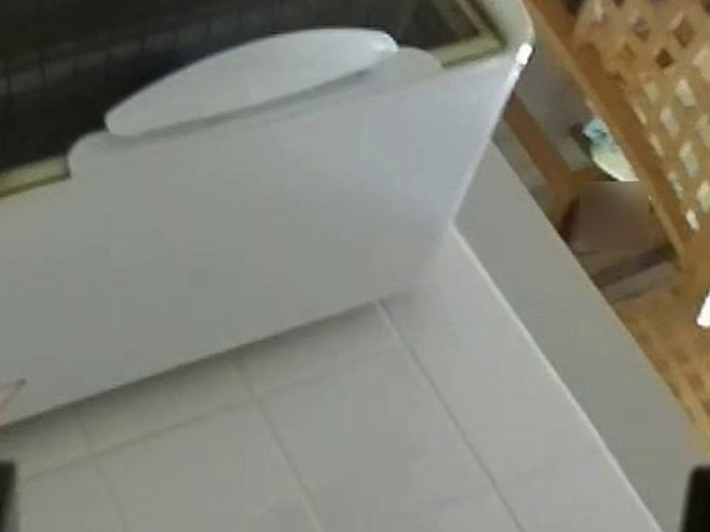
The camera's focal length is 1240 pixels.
**Question:** I need the depth offset of the point at 449,9 relative to the point at 63,214, please.
**Answer:** about 90 mm

**Question:** Who is nearer to the camera, the point at 585,468 or the point at 422,53?
**Answer:** the point at 422,53

**Question:** what depth is the point at 263,310 at
**Answer:** about 736 mm

**Question:** Estimate how far from the lens the point at 246,182 is.
**Answer:** about 619 mm

